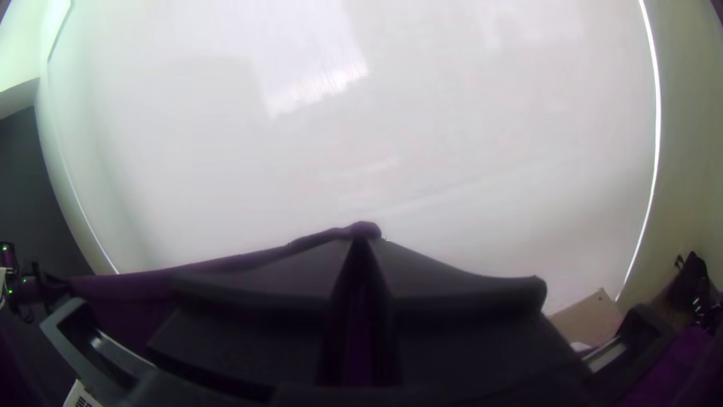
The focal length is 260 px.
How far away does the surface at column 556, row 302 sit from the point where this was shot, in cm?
34.7 centimetres
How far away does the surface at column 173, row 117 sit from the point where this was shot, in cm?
38.3 centimetres
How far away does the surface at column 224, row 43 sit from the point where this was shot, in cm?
33.5 centimetres
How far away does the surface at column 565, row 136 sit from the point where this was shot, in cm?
34.0 centimetres
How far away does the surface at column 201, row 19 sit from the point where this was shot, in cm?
32.1 centimetres
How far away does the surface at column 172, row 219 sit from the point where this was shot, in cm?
46.3 centimetres
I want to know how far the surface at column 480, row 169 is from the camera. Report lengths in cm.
37.4 centimetres
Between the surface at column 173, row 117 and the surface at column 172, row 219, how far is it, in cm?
23.8 centimetres
